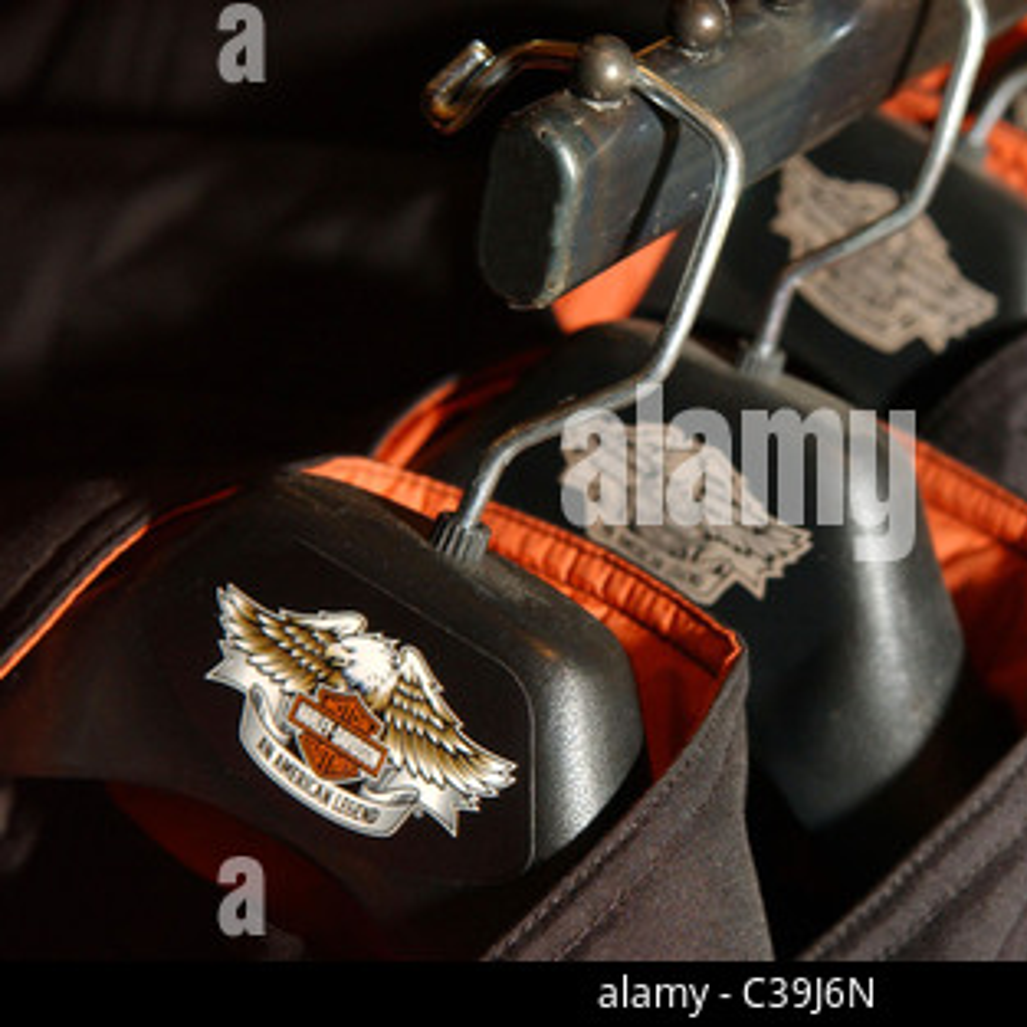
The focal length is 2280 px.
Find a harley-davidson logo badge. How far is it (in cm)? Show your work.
Position in the image: (349, 720)
Opposite edges: (221, 625), (477, 808)
Size in the image = √((477 − 221)² + (808 − 625)²) = 315 px
Actual size ≈ 5.9 cm
Depth = focal length × actual size / size in the image = 2280 × 5.9 / 315 = 42.7 cm
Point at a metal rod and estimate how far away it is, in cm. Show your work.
Position in the image: (670, 333)
Opposite edges: (467, 556), (736, 136)
Size in the image = √((736 − 467)² + (556 − 136)²) = 499 px
Actual size ≈ 9.1 cm
Depth = focal length × actual size / size in the image = 2280 × 9.1 / 499 = 41.6 cm
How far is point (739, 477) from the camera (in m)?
0.477
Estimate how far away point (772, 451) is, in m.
0.473
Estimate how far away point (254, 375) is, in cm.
58.6
